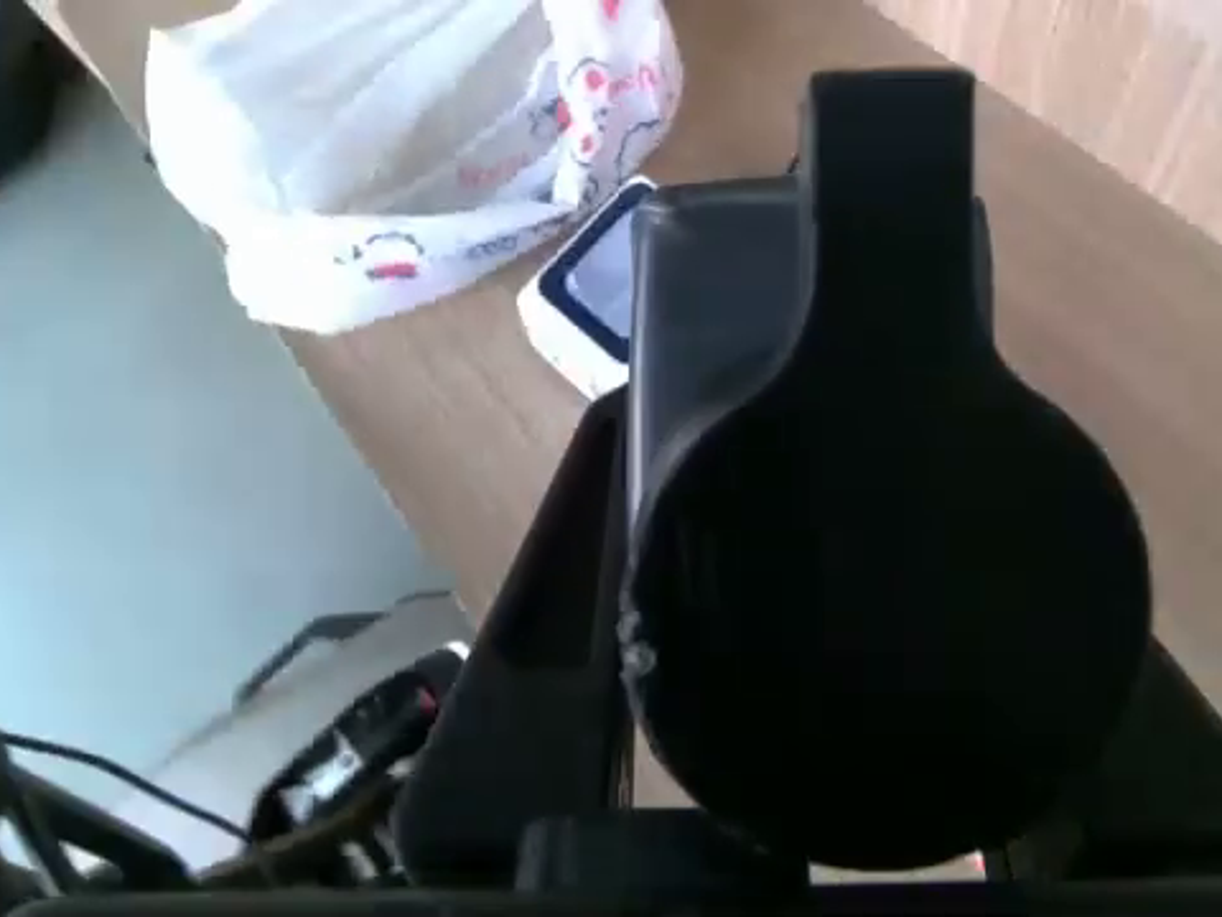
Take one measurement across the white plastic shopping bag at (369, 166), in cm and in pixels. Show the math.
Real span: about 27.6 cm
Edge pixels: (159, 166), (635, 166)
Apparent span = 635 - 159 = 476 px
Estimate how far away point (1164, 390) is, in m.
0.472
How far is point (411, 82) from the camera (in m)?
0.577
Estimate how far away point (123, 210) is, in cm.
160.3
